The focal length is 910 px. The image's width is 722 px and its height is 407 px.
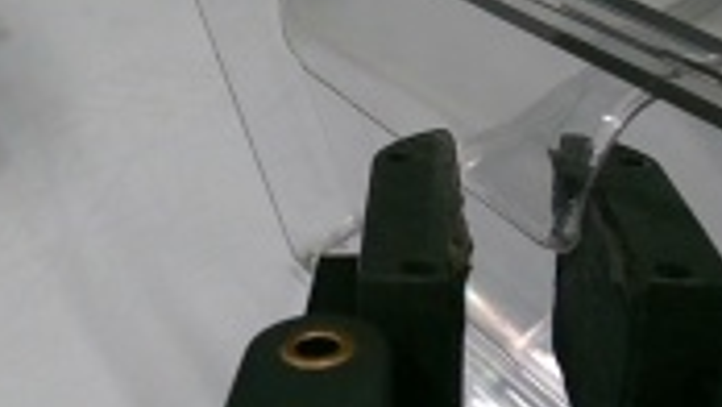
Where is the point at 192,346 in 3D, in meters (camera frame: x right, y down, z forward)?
(-0.039, 0.034, 0.217)

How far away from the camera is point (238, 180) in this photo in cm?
25.9

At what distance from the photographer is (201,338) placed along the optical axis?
0.218 meters

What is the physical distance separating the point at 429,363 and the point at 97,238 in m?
0.191

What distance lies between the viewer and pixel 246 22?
17.1 centimetres

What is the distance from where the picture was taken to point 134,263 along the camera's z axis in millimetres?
243

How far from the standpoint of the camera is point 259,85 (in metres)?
0.182

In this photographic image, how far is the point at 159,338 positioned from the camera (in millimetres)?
221

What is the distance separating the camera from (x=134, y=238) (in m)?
0.249

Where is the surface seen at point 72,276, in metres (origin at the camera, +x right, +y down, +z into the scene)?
(-0.075, 0.019, 0.244)

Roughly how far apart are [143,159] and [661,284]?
221 mm

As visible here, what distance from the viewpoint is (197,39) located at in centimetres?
32.0

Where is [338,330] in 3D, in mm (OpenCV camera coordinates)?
(-2, 10, 73)

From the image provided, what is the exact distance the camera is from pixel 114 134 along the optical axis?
0.287 m

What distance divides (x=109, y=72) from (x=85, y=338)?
0.118 meters
